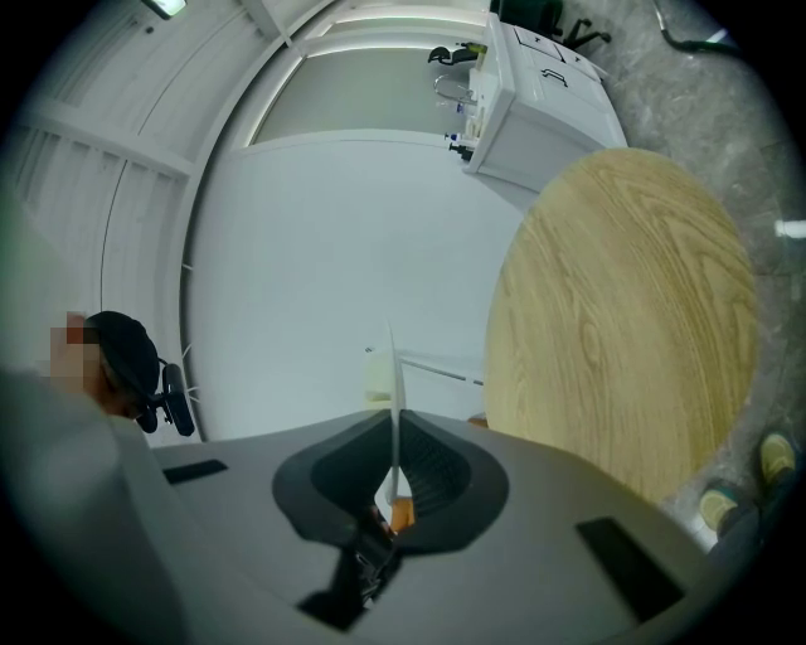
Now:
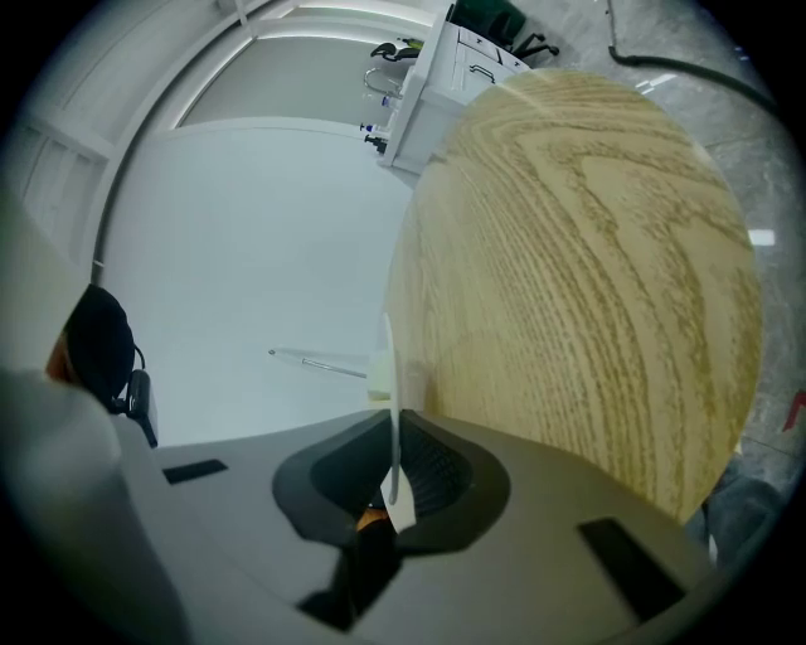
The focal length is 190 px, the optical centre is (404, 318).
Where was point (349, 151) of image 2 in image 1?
[430, 160]
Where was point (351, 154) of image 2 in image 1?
[433, 162]
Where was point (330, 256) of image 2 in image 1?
[416, 262]
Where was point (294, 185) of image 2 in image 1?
[379, 193]
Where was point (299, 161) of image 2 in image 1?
[382, 170]
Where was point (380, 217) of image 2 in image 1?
[466, 224]
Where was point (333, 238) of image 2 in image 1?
[418, 245]
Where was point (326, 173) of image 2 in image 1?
[410, 181]
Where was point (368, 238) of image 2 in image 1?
[453, 245]
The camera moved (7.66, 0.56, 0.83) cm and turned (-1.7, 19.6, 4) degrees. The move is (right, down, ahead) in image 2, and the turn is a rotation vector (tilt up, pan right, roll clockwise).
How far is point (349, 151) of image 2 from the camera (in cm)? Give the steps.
Same point in image 1: (430, 160)
Lens distortion: too large to triangulate
Estimated depth ≈ 73.7 cm
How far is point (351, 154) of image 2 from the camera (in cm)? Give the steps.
Same point in image 1: (433, 162)
Lens distortion: too large to triangulate
Estimated depth ≈ 74.3 cm
